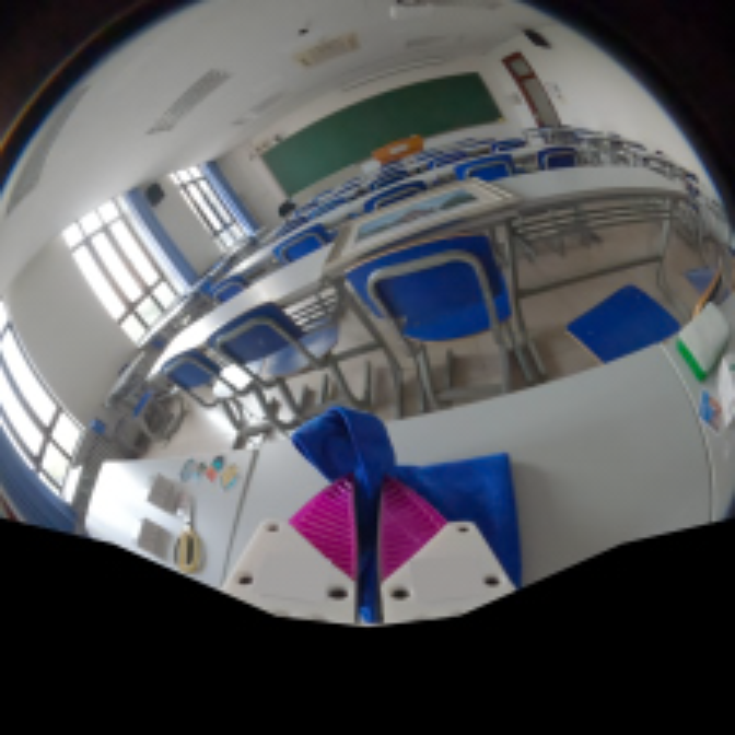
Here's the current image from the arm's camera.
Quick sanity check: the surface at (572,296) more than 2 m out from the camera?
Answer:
No.
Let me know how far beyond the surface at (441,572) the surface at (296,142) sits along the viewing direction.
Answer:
Around 4.75 m.
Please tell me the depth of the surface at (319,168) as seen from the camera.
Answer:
Around 5.30 m.
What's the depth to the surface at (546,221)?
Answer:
Around 1.58 m.
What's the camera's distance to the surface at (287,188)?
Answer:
Around 5.65 m.
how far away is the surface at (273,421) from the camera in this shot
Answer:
Around 1.39 m.
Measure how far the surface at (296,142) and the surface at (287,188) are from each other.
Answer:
Around 1.22 m.
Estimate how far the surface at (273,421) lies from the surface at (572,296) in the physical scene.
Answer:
Around 1.84 m.
